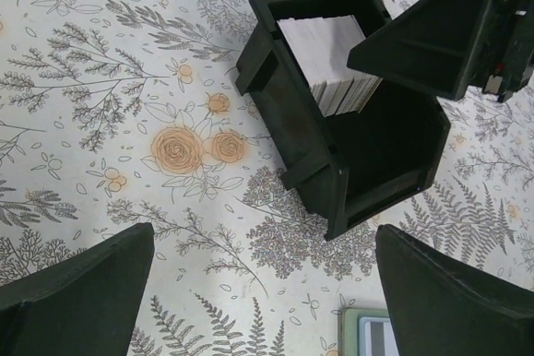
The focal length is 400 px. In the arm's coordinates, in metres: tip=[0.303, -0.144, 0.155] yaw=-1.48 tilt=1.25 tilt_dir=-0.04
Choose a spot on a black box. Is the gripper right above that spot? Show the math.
Black box: pixel (360, 156)
Where the gripper would land: (189, 275)
Offset right in the image: about 0.146 m
Offset up in the image: about 0.113 m
Image right, in the arm's axes = (cos(yaw), sin(yaw)) = (cos(-1.48), sin(-1.48)) = (0.091, -0.996)
Image up, in the arm's axes = (-sin(yaw), cos(yaw)) = (0.996, 0.091)
Move = offset right * image right + offset up * image up = 0.146 * (0.091, -0.996) + 0.113 * (0.996, 0.091) = (0.126, -0.135) m
New position = tip + move = (0.303, -0.144) + (0.126, -0.135) = (0.429, -0.279) m
Length of the move = sqrt(0.126^2 + (-0.135)^2) = 0.185 m
Lined up (within 0.02 m)? 0.185 >= 0.02, so no
